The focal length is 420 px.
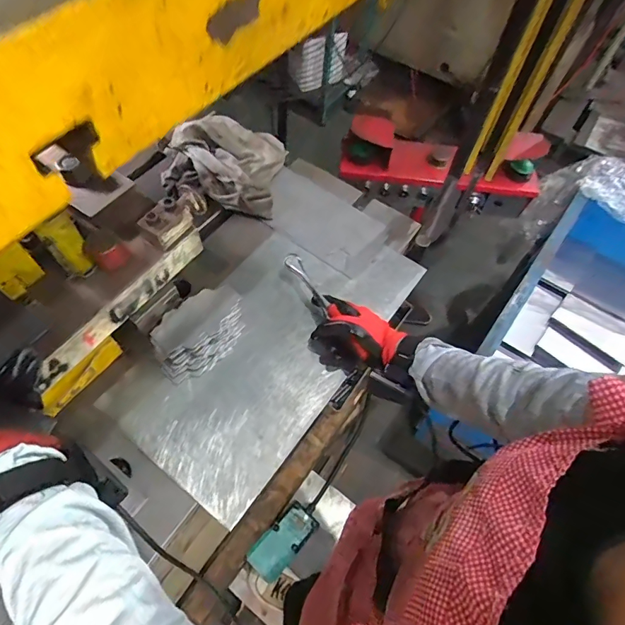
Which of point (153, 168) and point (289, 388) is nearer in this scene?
point (289, 388)

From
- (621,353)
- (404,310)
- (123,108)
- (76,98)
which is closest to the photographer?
(76,98)

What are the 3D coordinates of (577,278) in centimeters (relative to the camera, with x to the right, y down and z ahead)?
(96.1, -12.4, 153.3)

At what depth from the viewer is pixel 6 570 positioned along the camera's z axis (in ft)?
0.915

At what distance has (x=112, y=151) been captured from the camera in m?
0.261

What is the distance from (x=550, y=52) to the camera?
2.949 ft

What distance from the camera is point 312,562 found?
1210 millimetres

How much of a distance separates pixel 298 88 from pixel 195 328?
2036mm

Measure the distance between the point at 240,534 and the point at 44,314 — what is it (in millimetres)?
895

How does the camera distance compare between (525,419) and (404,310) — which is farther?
(404,310)

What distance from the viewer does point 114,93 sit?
0.243 m

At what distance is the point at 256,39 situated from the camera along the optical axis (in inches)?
12.41

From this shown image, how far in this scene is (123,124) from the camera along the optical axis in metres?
0.259

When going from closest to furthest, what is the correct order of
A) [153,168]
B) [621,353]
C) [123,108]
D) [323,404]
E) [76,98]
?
[76,98], [123,108], [323,404], [153,168], [621,353]

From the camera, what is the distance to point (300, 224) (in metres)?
0.737

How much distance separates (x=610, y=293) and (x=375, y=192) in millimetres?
936

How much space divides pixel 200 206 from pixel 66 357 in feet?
0.850

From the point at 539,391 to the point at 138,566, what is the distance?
14.75 inches

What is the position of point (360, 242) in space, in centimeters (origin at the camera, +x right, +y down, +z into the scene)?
(8.6, -12.6, 76.6)

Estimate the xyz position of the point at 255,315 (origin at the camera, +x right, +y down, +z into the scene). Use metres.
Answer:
(-0.090, 0.005, 0.671)

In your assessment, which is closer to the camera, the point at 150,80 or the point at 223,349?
the point at 150,80

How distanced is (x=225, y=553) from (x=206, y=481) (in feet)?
2.375

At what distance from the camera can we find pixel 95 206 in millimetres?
580
